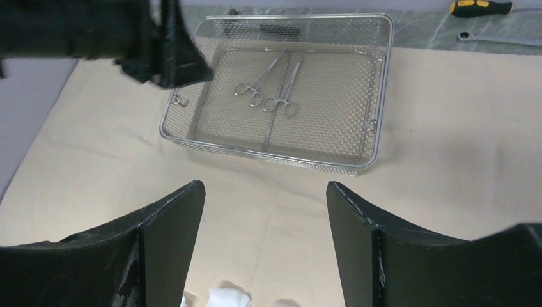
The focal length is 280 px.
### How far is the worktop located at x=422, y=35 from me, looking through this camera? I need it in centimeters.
roughly 46.5 centimeters

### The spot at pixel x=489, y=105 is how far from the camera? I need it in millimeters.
roughly 399 millimeters

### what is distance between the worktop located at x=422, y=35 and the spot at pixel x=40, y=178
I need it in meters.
roughly 0.808 meters

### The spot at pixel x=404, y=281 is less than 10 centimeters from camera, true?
yes

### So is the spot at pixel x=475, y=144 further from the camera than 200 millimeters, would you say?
yes

